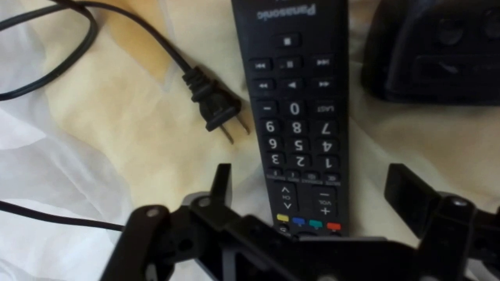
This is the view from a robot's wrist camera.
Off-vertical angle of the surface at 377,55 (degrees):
15 deg
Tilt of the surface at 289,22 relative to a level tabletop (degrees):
7 deg
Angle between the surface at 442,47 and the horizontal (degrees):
7 deg
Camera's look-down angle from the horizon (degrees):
63 deg
